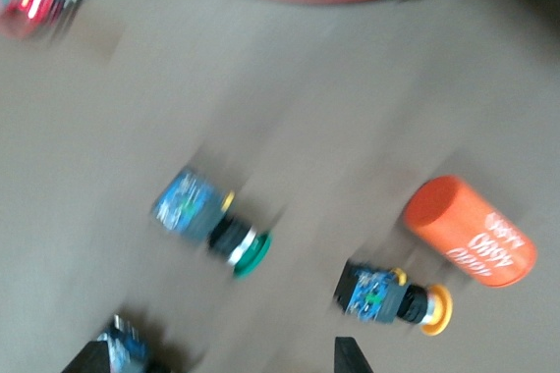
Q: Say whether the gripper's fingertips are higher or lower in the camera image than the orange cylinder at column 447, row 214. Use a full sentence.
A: The gripper's fingertips are lower in the camera image.
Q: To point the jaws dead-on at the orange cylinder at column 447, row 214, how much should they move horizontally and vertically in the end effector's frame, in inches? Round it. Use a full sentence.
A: In the tool frame, pointing the fingers straight at the orange cylinder at column 447, row 214 calls for a shift of 5 inches to the right and 2 inches up.
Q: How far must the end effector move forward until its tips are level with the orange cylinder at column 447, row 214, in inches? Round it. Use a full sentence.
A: Along the gripper's pointing direction, the orange cylinder at column 447, row 214 lies ahead of the fingertips by 3 inches.
